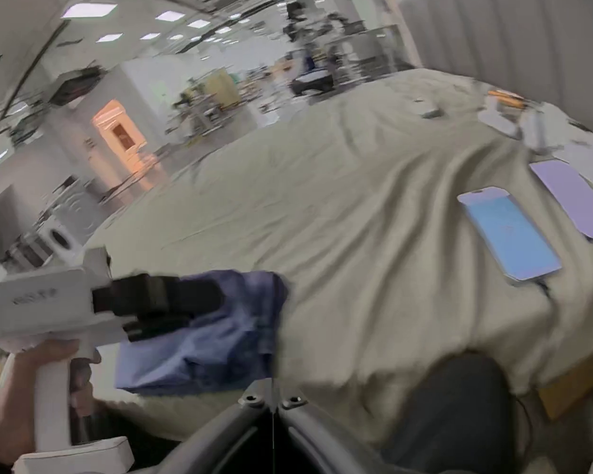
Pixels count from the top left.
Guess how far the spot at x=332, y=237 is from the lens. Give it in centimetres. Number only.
37.9
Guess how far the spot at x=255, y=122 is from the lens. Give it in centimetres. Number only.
422.1
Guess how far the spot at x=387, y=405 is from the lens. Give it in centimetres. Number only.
20.2
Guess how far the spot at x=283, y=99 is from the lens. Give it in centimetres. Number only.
470.9
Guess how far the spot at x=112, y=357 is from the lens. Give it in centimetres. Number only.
35.7
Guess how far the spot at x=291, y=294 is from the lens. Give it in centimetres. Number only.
32.8
